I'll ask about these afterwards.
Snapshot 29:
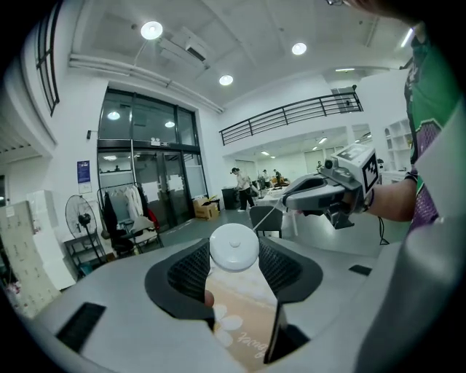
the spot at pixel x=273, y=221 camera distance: 141cm.
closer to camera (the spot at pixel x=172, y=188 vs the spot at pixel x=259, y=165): The spot at pixel x=172, y=188.
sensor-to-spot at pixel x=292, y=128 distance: 391cm.
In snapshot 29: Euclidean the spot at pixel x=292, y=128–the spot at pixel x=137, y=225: 585cm.
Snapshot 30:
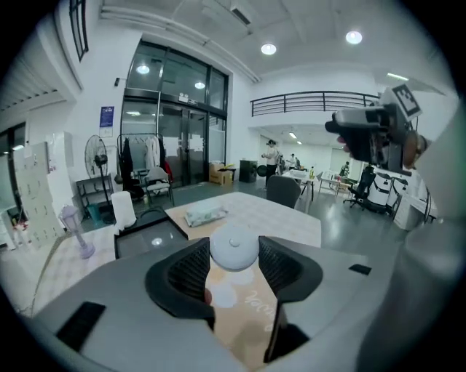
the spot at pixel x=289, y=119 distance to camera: 391cm.
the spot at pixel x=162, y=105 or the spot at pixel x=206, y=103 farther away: The spot at pixel x=206, y=103.
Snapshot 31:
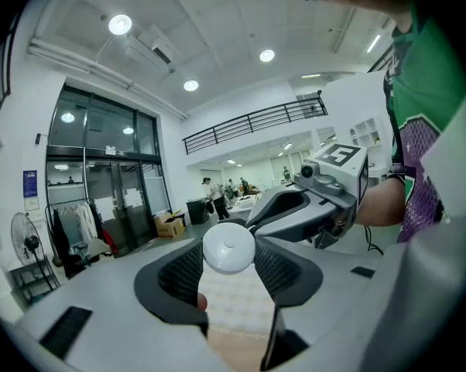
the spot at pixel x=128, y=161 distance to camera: 278cm.
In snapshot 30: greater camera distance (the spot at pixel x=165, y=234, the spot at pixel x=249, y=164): The spot at pixel x=249, y=164.
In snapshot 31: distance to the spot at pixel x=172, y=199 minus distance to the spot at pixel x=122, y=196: 163cm.
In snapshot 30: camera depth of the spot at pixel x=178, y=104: 270cm.
